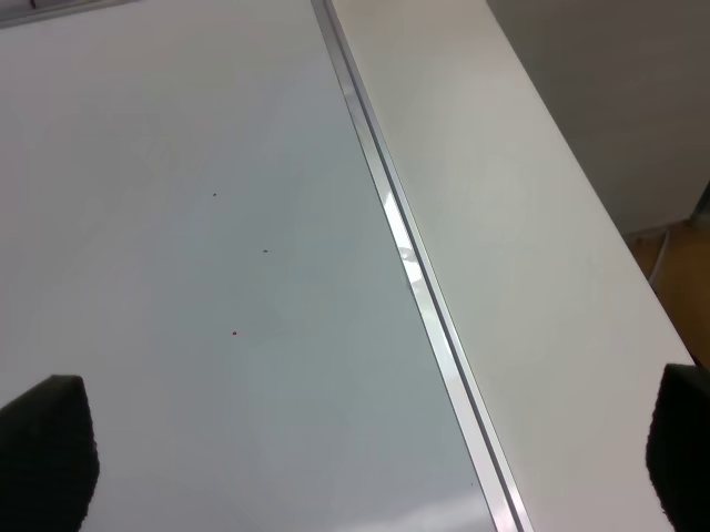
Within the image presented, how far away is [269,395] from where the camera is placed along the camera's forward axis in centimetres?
38.7

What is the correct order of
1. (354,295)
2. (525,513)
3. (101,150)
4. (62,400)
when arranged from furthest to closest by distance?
(101,150)
(354,295)
(525,513)
(62,400)

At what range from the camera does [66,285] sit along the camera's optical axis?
1.435 ft

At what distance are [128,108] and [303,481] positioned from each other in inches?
13.46

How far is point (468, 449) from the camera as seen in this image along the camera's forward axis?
36.5 cm

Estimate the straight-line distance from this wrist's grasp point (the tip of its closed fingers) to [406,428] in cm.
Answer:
26.1

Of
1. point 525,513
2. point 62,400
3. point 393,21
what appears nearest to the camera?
point 62,400

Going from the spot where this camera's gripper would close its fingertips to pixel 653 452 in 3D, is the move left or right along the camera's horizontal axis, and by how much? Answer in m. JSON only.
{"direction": "right", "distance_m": 0.050}

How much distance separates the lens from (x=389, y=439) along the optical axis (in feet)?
1.212

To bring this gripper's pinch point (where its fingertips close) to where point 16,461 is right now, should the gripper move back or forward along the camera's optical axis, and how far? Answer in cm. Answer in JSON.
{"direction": "back", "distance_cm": 2.7}

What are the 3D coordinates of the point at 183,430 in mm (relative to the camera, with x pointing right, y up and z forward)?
(-96, -90, 375)

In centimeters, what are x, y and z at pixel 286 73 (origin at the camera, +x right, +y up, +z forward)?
(-5.9, 16.2, 56.7)

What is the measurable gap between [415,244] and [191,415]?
180mm

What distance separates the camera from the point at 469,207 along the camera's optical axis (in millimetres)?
472

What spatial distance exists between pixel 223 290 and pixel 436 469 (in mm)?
173

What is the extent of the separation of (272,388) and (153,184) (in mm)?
192

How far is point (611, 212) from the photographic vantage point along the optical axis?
119.8cm

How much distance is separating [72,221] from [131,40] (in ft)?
0.694

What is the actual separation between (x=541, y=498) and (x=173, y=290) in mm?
251

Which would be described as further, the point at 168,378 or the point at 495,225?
the point at 495,225

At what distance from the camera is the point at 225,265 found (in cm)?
44.5

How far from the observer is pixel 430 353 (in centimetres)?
40.2

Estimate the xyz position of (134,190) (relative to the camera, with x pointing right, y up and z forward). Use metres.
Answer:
(-0.160, 0.055, 0.488)

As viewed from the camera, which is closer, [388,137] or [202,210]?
[202,210]

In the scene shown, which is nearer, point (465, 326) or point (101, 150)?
point (465, 326)

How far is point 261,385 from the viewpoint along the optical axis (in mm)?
391

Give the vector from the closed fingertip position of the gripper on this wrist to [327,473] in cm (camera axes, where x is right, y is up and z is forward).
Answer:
(-1.8, -7.9, 23.8)
